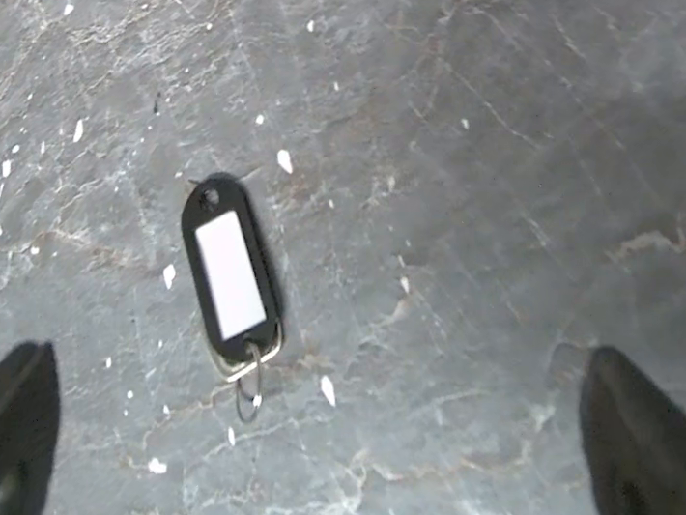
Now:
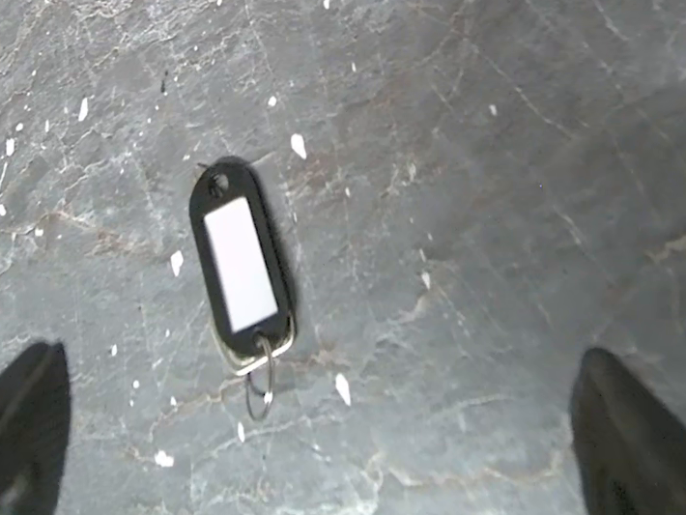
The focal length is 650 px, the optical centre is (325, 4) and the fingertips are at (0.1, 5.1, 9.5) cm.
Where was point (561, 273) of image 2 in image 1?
[529, 274]
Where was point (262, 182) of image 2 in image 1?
[250, 196]
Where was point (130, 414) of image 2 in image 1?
[124, 424]
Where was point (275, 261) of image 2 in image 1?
[264, 271]
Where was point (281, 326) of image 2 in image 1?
[269, 332]
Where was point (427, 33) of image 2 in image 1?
[404, 53]
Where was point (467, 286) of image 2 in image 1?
[443, 289]
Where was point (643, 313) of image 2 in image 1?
[603, 309]
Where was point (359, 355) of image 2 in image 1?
[343, 357]
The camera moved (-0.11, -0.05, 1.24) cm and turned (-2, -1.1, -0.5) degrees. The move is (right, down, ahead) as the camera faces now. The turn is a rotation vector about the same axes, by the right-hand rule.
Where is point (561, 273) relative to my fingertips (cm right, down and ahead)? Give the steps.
Same point in image 1: (529, 274)
Lens distortion: small
With the camera's turn undone = (529, 274) rotated by (2, 1.1, 0.5) degrees = (538, 251)
Parallax in x = 538 - 561 = -23 px
Pixels from centre = 538 - 325 = 213 px
Depth = (focal length × move right - pixels from centre × move ahead) / parallax = (650 × (-0.11) - 213 × 1.24) / (-23) = (-71.5 - 264.12) / (-23) = -335.62 / (-23) = 14.6 cm
Right of the camera ≈ 5.3 cm
Down from the camera ≈ 5.7 cm
Offset = (right, down, depth) - fingertips = (5.3, 5.7, 14.6) - (0.1, 5.1, 9.5) = (5.2, 0.6, 5.1) cm
Between the fingers? no
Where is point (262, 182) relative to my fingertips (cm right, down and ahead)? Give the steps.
Same point in image 1: (250, 196)
Lens distortion: small, but non-square pixels can throw off triangulation
Depth by eye ≈ 18.3 cm
Right of the camera ≈ -1.8 cm
Down from the camera ≈ 4.7 cm
Offset = (right, down, depth) - fingertips = (-1.8, 4.7, 18.3) - (0.1, 5.1, 9.5) = (-1.9, -0.4, 8.8) cm
Between the fingers? no
